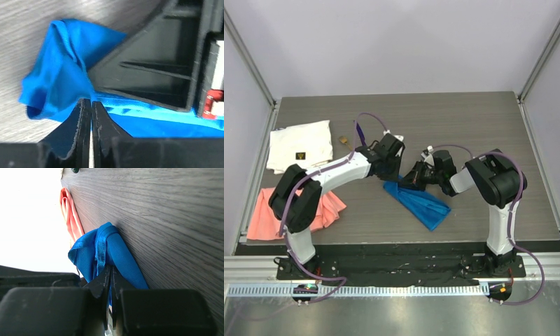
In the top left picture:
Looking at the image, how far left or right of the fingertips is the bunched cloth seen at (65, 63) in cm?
1.8 centimeters left
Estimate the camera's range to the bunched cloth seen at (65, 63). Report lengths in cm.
16.6 centimeters
